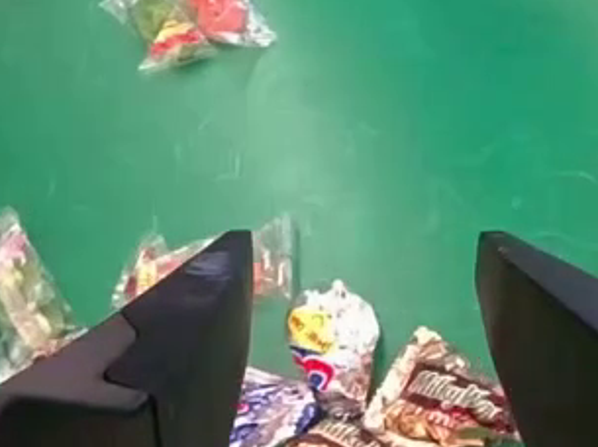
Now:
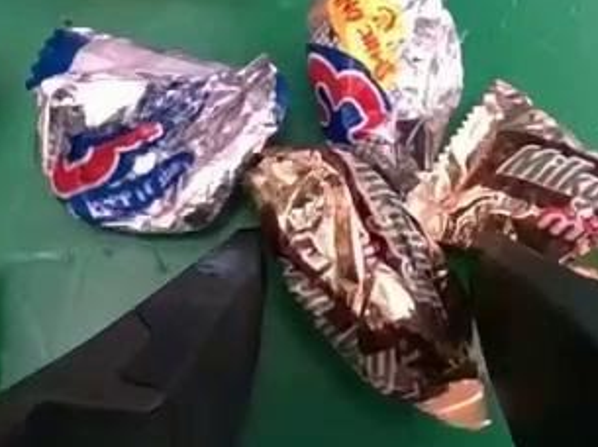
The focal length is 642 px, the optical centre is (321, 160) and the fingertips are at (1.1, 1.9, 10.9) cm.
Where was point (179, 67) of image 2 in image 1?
[258, 374]
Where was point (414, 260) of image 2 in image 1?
out of view
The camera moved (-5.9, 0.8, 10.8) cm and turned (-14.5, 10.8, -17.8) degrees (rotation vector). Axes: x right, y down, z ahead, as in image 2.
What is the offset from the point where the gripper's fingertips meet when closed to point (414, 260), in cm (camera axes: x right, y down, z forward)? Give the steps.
In image 1: out of view, so can't triangulate
Depth by eye ≈ 9.5 cm
Right of the camera = (x − centre x) × depth ÷ focal length = (414 − 321) × 9.5 ÷ 642 = 1.4 cm
Down from the camera = (y − centre y) × depth ÷ focal length = (260 − 160) × 9.5 ÷ 642 = 1.5 cm
From the fingertips = (right, down, depth) − fingertips = (1.4, 1.5, 9.5) − (1.1, 1.9, 10.9) = (0.3, -0.4, -1.4) cm
Would closing now pinch that exact spot? yes
